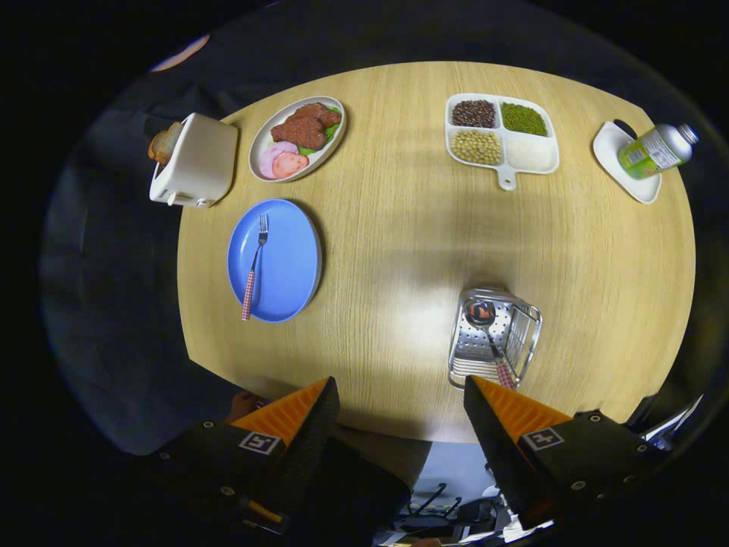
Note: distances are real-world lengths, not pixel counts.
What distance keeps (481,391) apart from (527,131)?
13.54 inches

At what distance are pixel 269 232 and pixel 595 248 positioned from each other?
19.01 inches

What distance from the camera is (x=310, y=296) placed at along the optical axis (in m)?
0.339

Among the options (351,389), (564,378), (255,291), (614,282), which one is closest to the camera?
(614,282)

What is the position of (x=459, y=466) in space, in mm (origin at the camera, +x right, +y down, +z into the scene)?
(398, 1049, 758)

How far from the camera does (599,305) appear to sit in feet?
0.683

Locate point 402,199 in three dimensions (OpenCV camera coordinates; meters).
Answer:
(0.047, -0.111, 0.310)

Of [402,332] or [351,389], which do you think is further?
[351,389]

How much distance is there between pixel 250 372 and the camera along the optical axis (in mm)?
459

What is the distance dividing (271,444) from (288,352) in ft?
1.206

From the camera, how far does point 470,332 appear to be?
0.912ft

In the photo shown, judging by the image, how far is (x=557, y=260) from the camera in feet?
0.763

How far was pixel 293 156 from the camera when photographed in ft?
1.211

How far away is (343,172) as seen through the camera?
0.344 m

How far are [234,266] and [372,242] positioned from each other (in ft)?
0.877

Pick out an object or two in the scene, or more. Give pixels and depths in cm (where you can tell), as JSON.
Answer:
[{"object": "white dish", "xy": [609, 149]}, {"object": "wire cutlery holder", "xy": [471, 339]}, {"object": "blue plate", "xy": [288, 262], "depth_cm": 38.1}]

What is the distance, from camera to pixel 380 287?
1.089 feet

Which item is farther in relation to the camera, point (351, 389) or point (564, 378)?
point (351, 389)
